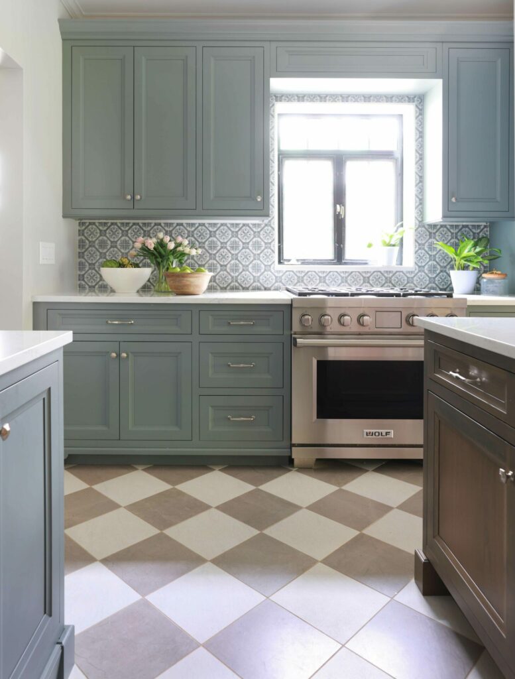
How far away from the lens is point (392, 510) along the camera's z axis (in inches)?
90.8

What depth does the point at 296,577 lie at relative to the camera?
1.79 metres

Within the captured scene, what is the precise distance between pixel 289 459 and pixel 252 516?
0.69m

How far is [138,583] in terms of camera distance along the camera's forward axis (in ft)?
5.76

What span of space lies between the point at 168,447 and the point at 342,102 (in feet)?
7.96

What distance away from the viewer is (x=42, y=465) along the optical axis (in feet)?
4.00

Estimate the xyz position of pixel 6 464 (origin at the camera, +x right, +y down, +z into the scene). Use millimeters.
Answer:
(-481, 240, 1013)

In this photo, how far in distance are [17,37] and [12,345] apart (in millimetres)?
2059

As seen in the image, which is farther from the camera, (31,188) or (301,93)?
(301,93)

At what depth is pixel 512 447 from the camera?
1.14 m

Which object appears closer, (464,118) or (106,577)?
(106,577)

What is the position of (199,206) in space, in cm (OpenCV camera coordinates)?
(-34, -77, 307)

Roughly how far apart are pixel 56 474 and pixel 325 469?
1.78 metres

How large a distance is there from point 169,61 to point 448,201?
5.95 ft

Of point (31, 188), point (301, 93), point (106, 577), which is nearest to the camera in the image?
point (106, 577)

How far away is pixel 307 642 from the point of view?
1.47 meters

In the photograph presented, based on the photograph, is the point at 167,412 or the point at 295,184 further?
the point at 295,184

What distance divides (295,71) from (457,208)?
4.05ft

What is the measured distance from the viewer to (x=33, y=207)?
2.71 meters

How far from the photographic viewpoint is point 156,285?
3152mm

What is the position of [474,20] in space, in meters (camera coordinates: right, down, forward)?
(1.35, -1.99, 3.29)

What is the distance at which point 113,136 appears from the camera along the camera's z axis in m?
3.05

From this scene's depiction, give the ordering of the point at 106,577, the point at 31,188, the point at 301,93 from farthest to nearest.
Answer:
the point at 301,93
the point at 31,188
the point at 106,577
